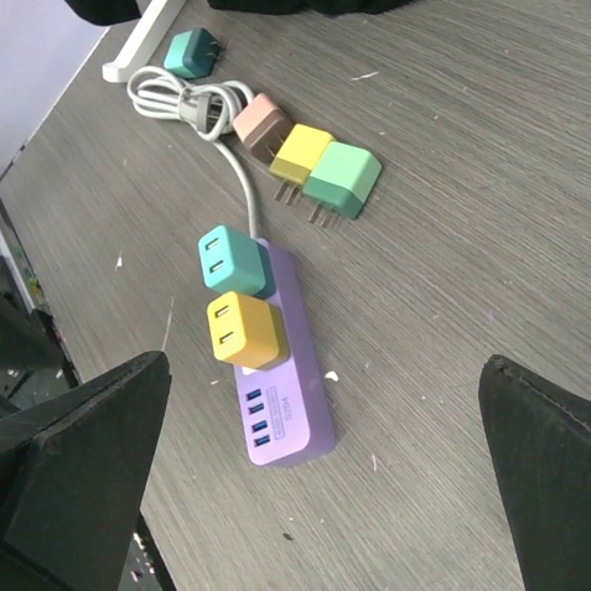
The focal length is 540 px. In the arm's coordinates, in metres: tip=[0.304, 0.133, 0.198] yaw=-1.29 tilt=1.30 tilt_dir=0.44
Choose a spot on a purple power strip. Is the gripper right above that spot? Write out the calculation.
Purple power strip: at (293, 399)
Where the gripper would land: (483, 441)
Error right in the picture ≈ -0.110 m
Error up in the picture ≈ 0.031 m
Picture right, in the arm's axes = (cos(yaw), sin(yaw)) = (cos(-1.29), sin(-1.29)) = (0.277, -0.961)
Picture up, in the arm's axes = (-sin(yaw), cos(yaw)) = (0.961, 0.277)
Move = error right × picture right + error up × picture up = -0.110 × (0.277, -0.961) + 0.031 × (0.961, 0.277) = (-0.001, 0.114) m
Goal = tip + move = (0.304, 0.133) + (-0.001, 0.114) = (0.303, 0.247) m
Distance to move = √((-0.001)² + 0.114²) = 0.114 m
Lined up (within 0.02 m)? 0.114 ≥ 0.02, so no
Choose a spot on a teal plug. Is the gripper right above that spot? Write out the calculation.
Teal plug: at (233, 259)
Where the gripper would land: (483, 441)
Error right in the picture ≈ -0.128 m
Error up in the picture ≈ 0.113 m
Picture right, in the arm's axes = (cos(yaw), sin(yaw)) = (cos(-1.29), sin(-1.29)) = (0.277, -0.961)
Picture up, in the arm's axes = (-sin(yaw), cos(yaw)) = (0.961, 0.277)
Move = error right × picture right + error up × picture up = -0.128 × (0.277, -0.961) + 0.113 × (0.961, 0.277) = (0.073, 0.154) m
Goal = tip + move = (0.304, 0.133) + (0.073, 0.154) = (0.377, 0.287) m
Distance to move = √(0.073² + 0.154²) = 0.170 m
Lined up (within 0.02 m)? 0.170 ≥ 0.02, so no
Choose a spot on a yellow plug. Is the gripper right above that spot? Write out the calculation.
Yellow plug: at (245, 328)
Where the gripper would land: (483, 441)
Error right in the picture ≈ -0.117 m
Error up in the picture ≈ 0.065 m
Picture right, in the arm's axes = (cos(yaw), sin(yaw)) = (cos(-1.29), sin(-1.29)) = (0.277, -0.961)
Picture up, in the arm's axes = (-sin(yaw), cos(yaw)) = (0.961, 0.277)
Move = error right × picture right + error up × picture up = -0.117 × (0.277, -0.961) + 0.065 × (0.961, 0.277) = (0.030, 0.130) m
Goal = tip + move = (0.304, 0.133) + (0.030, 0.130) = (0.334, 0.263) m
Distance to move = √(0.030² + 0.130²) = 0.133 m
Lined up (within 0.02 m)? 0.133 ≥ 0.02, so no
